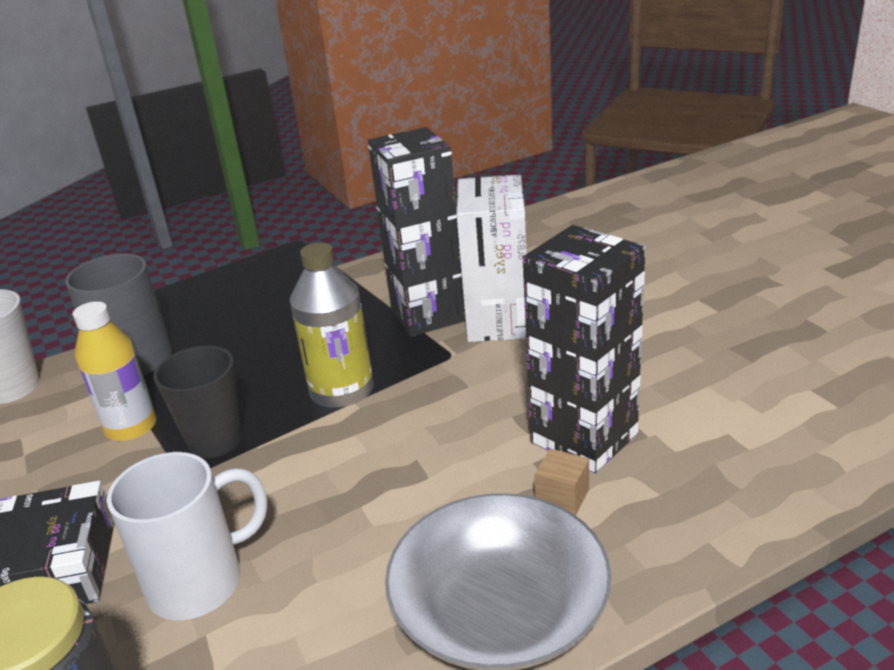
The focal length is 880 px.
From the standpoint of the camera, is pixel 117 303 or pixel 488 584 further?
pixel 117 303

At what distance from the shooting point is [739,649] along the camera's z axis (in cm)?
153.1

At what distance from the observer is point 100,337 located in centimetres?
82.8

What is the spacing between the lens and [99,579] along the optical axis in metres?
0.713

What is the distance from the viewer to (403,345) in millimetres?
983

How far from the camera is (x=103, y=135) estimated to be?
3.147 metres

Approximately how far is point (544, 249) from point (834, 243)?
0.546 metres

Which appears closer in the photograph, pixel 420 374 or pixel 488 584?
pixel 488 584

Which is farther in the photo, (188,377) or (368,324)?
(368,324)

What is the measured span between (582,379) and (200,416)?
34.9cm

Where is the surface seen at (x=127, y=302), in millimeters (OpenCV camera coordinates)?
(-336, -34, 931)

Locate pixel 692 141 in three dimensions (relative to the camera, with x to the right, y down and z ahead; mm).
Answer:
(633, -498, 2276)

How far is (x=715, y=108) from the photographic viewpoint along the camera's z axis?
8.087 ft

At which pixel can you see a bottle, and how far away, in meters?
[112,374], 0.840 meters

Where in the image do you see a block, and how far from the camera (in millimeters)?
(563, 480), 727 millimeters

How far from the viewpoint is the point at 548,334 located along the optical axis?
29.10 inches

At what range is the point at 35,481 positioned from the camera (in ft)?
2.750

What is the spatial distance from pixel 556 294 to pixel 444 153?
10.21 inches

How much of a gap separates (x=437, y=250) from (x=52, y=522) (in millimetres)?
459
